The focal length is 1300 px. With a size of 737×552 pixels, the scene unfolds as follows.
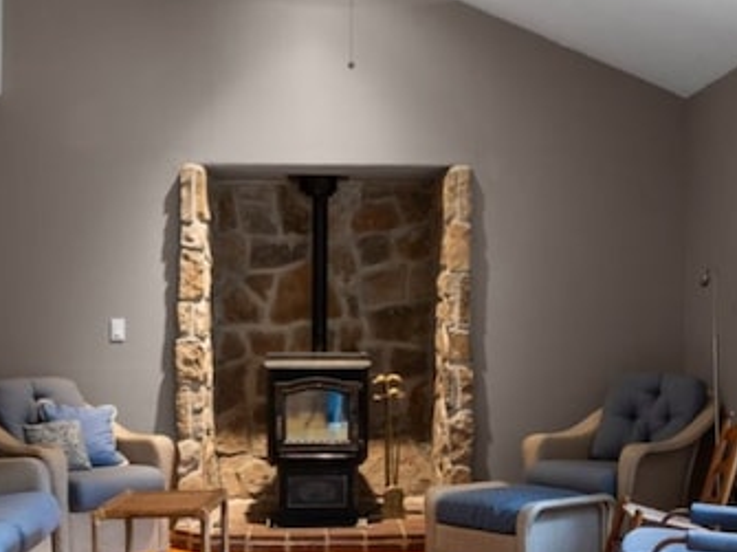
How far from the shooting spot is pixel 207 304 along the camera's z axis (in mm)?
7194

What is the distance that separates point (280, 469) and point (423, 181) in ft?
6.48

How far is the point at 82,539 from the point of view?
6.19m

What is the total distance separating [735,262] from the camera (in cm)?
654

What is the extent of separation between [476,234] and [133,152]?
6.43ft

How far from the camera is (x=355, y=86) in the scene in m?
7.22

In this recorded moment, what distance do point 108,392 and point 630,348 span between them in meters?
2.91

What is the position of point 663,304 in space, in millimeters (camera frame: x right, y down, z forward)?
(1646, 158, 7394)

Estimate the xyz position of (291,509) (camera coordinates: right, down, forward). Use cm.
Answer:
(-41, 124, 694)

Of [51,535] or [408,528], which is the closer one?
[51,535]

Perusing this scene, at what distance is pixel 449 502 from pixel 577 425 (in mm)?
1306

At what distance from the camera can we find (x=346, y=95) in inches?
284

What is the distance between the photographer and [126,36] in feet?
23.4

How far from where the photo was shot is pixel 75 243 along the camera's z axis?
23.3 feet

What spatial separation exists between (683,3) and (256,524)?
3428 millimetres

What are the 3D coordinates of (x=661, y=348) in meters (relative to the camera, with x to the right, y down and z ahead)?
(1.63, 0.40, 7.40)

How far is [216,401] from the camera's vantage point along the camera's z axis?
7727 mm

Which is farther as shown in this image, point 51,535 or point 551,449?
point 551,449

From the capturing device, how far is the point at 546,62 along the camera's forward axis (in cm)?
734

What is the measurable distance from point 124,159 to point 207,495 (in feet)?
8.99

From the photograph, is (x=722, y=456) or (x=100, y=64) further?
(x=100, y=64)
